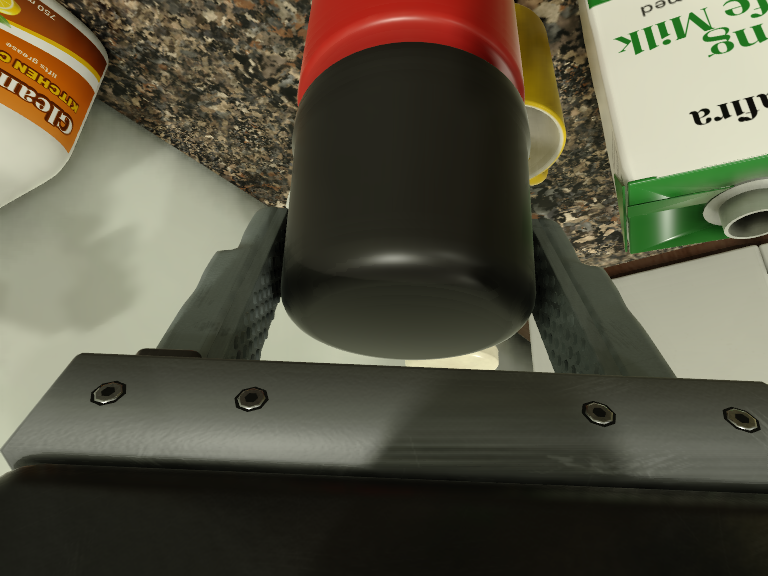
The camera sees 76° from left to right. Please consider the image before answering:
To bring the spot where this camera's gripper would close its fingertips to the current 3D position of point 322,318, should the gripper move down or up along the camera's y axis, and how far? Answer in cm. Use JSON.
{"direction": "down", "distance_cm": 2.4}

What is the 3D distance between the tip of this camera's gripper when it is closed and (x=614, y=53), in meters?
0.146

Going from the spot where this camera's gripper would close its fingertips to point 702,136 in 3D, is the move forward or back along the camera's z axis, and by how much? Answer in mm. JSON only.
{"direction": "forward", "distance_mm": 26}

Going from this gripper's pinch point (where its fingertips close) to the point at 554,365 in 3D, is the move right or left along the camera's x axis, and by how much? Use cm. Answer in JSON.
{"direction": "right", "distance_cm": 3.7}

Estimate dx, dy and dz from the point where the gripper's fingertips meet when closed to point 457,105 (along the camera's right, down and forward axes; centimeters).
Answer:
(1.1, -2.9, -4.0)

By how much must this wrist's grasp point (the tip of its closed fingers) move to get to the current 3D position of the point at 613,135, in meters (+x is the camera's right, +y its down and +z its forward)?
(0.092, -0.050, 0.050)

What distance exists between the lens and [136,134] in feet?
1.443

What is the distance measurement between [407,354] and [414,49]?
0.086 meters

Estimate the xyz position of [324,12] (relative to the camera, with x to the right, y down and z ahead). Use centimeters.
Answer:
(-1.8, -8.5, 15.2)

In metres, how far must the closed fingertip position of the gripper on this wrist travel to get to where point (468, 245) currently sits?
0.057

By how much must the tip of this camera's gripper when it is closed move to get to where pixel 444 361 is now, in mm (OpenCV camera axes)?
(60, 98, 389)

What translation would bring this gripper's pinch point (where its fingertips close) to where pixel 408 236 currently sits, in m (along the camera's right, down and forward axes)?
(-0.002, 0.005, -0.057)

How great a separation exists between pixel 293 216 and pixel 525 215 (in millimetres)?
60

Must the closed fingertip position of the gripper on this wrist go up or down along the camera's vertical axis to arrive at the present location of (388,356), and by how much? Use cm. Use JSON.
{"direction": "down", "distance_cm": 3.8}

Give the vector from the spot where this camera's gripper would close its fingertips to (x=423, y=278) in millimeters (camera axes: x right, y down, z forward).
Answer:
(1, 14, -55)

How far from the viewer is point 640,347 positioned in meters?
0.104

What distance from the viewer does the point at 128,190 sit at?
421 mm

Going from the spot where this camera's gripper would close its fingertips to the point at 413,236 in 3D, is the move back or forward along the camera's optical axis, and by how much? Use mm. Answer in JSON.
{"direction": "back", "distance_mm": 57}

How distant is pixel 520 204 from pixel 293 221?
0.058m

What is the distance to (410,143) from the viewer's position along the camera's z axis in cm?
11.6
